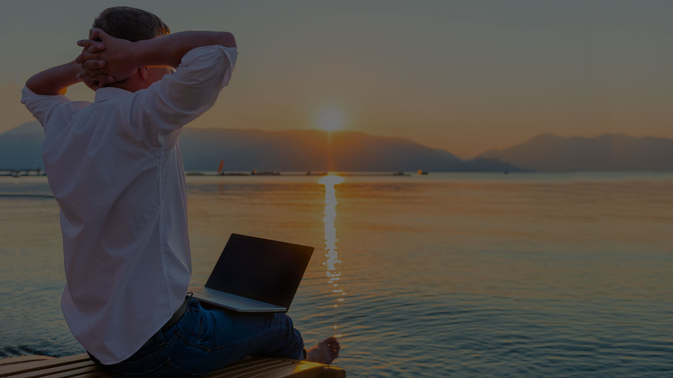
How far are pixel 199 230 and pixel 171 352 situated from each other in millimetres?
10620

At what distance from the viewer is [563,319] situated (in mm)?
5562

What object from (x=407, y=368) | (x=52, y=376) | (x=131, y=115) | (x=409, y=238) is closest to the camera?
(x=131, y=115)

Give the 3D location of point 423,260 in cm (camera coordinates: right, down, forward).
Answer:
(141, 116, 877)

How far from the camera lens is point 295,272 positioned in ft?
8.27

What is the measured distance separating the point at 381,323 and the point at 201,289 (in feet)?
10.1

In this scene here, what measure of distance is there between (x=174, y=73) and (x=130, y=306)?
78cm

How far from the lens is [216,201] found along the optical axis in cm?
2378

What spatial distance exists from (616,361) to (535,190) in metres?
35.5

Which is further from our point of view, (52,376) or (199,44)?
(52,376)

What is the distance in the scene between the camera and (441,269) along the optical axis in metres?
8.07

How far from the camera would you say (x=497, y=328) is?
5230mm

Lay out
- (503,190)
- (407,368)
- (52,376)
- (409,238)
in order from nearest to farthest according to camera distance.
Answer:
(52,376), (407,368), (409,238), (503,190)

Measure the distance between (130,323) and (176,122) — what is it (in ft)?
2.30

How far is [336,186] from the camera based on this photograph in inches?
1895

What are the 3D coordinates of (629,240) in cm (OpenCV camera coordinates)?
(600, 105, 1105)

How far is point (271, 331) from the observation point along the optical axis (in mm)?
2408

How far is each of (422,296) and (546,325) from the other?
4.99 feet

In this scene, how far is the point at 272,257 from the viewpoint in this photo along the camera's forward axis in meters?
2.62

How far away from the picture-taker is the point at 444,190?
3734 centimetres

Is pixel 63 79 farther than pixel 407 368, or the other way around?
pixel 407 368

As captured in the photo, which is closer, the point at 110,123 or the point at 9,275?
the point at 110,123

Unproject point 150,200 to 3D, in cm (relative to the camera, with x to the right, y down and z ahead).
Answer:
(-60, 4, 173)
